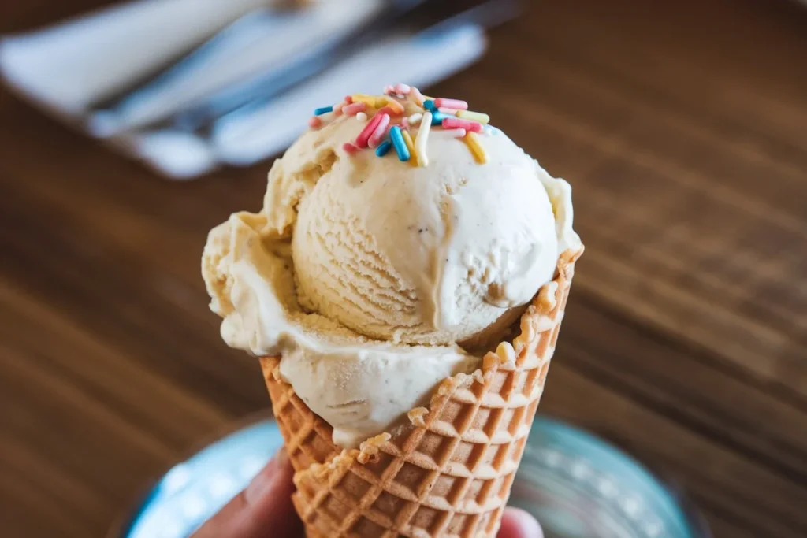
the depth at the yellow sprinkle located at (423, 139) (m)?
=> about 0.206 m
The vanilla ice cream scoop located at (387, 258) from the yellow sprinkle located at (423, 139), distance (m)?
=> about 0.022 m
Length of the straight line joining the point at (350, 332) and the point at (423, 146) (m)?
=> about 0.038 m
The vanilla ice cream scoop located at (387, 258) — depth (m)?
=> about 0.204 m
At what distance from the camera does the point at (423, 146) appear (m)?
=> about 0.205 m
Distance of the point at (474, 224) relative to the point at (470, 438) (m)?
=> about 0.041 m
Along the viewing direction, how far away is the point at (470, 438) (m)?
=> about 0.214 m
